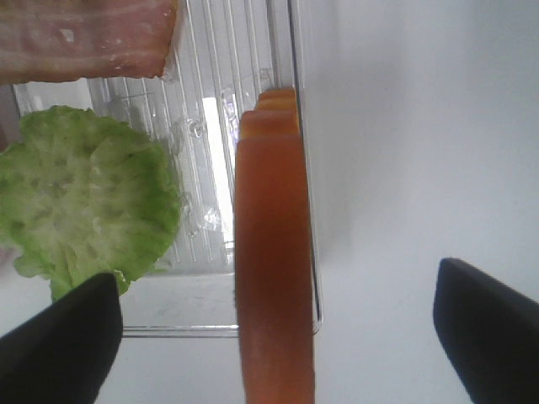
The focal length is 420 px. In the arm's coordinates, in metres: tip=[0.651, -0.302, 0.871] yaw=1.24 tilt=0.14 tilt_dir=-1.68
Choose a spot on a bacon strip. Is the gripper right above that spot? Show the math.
Bacon strip: at (53, 39)
Going straight down, the gripper lands at: (270, 296)
Offset right in the image: about -0.125 m
Offset up in the image: about 0.060 m
Image right, in the arm's axes = (cos(yaw), sin(yaw)) = (cos(1.24), sin(1.24)) = (0.325, 0.946)
Image up, in the arm's axes = (-sin(yaw), cos(yaw)) = (-0.946, 0.325)
Move = offset right * image right + offset up * image up = -0.125 * (0.325, 0.946) + 0.060 * (-0.946, 0.325) = (-0.097, -0.099) m
Target = tip + move = (0.651, -0.302) + (-0.097, -0.099) = (0.554, -0.401) m
Length of the move = sqrt((-0.097)^2 + (-0.099)^2) = 0.139 m
Lined up (within 0.02 m)? 0.139 >= 0.02, so no
